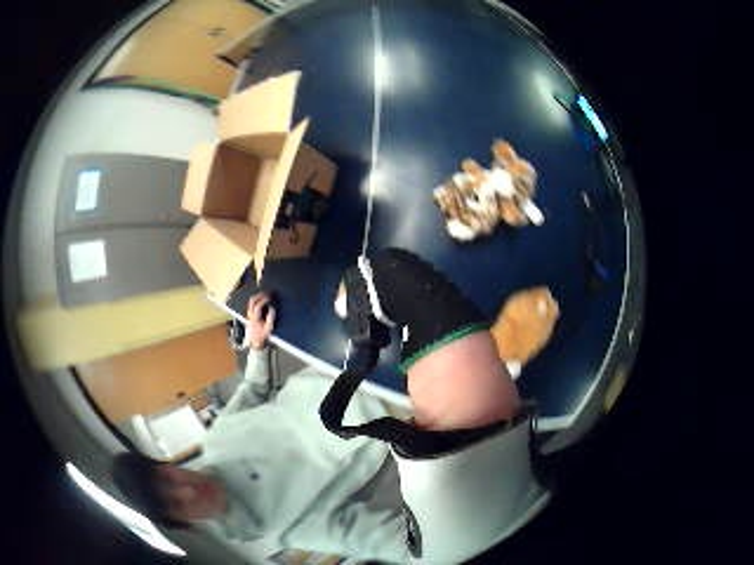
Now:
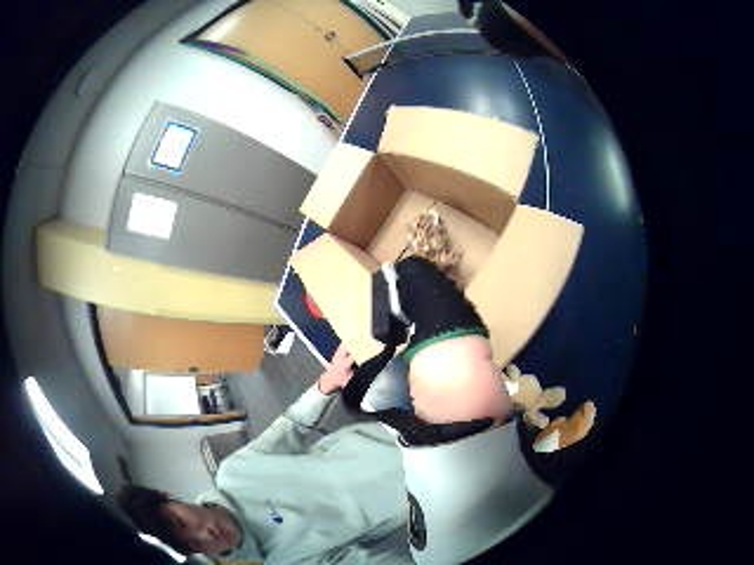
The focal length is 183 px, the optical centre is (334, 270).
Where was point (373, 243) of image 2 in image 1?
[248, 212]
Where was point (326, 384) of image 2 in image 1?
[254, 339]
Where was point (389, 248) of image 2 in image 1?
[259, 211]
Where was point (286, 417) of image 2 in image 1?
[244, 386]
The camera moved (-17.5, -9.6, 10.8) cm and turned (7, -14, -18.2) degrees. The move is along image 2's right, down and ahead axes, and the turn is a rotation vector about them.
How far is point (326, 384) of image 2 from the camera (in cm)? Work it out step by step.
Same point in image 1: (254, 339)
Lens distortion: too large to triangulate
Estimated depth: about 46.7 cm
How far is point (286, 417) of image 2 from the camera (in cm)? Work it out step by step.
Same point in image 1: (244, 386)
Lens distortion: too large to triangulate
Estimated depth: about 51.0 cm
